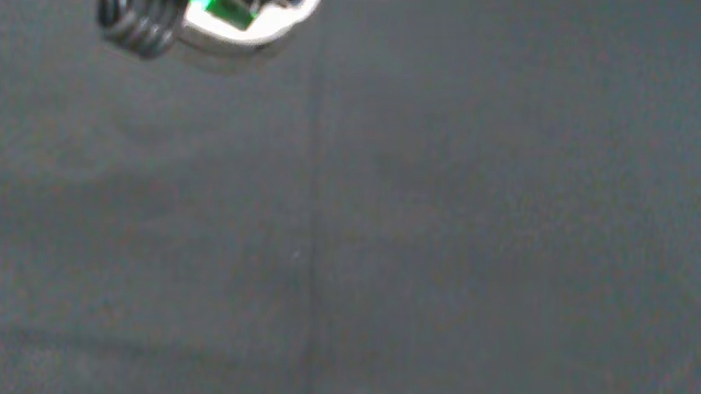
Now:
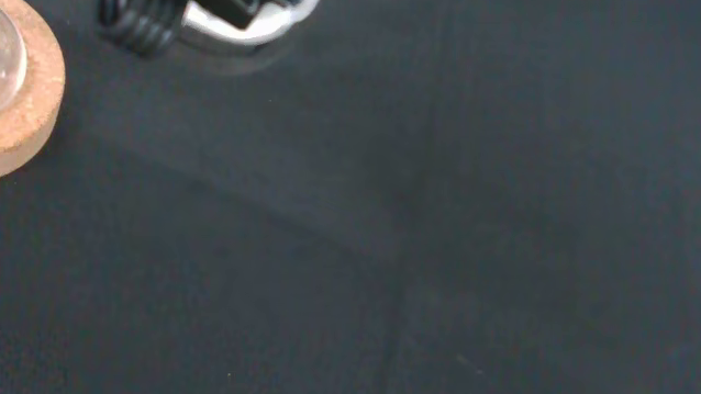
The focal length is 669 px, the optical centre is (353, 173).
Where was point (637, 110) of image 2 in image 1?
[566, 114]
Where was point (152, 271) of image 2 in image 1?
out of view
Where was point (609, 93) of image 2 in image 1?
[528, 106]
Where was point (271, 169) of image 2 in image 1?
[122, 298]
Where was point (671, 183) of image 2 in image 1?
[627, 183]
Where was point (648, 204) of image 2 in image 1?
[603, 213]
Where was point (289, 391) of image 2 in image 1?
out of view
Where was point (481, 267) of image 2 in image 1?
[408, 340]
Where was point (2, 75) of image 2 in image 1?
out of view
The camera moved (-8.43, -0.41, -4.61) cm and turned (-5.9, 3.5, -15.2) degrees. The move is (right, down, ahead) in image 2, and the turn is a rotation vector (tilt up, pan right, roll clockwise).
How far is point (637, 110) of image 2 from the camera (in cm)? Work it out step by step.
In image 1: (566, 114)
Lens distortion: small
Corrected for the turn = (566, 114) rotated by (5.9, -3.5, 15.2) degrees = (541, 99)
Parallax in x = 541 - 637 = -96 px
Pixels from centre = 541 - 353 = 188 px
Depth = (focal length × move right - pixels from centre × move ahead) / parallax = (669 × (-8.43) - 188 × (-4.61)) / (-96) = (-5639.67 - (-866.68)) / (-96) = -4772.99 / (-96) = 49.7 cm
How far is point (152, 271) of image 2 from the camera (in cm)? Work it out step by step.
In image 1: out of view, so can't triangulate
Depth by eye ≈ 29.1 cm
